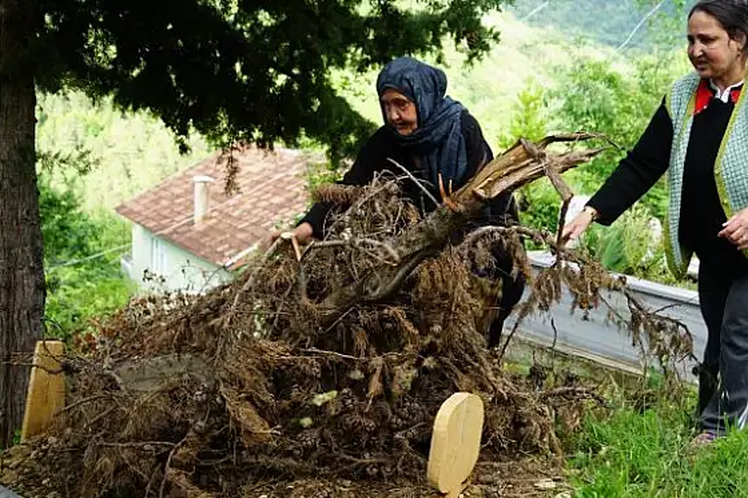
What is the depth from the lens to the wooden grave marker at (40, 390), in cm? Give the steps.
Edges: (53, 340), (38, 434)
Real size across the line of sight ~ 35.7 cm
Size in pixels = sqrt((53 - 38)**2 + (434 - 340)**2) = 95 px
Focal length ~ 920 px
Distance = focal length * real size / size in pixels = 920 * 35.7 / 95 = 345.7 cm
